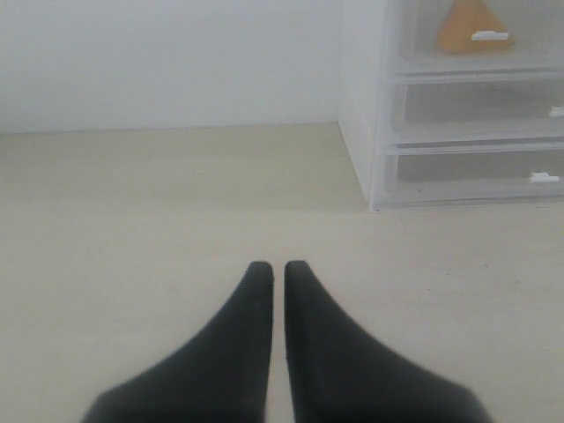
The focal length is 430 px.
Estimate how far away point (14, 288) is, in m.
0.392
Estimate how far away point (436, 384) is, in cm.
6.0
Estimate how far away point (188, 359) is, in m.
0.069
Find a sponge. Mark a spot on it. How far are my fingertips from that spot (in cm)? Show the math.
Where the fingertips would meet: at (286, 307), depth ≈ 12.0 cm
Sponge: at (466, 24), depth ≈ 38.4 cm
Ahead = object depth − fingertip depth = 38.4 − 12.0 = 26.4 cm
Right of the fingertips ≈ 16.2 cm
Down from the fingertips ≈ -17.9 cm
Distance = √(ahead² + right² + down²) = √(26.4² + 16.2² + (-17.9)²) = 35.8 cm
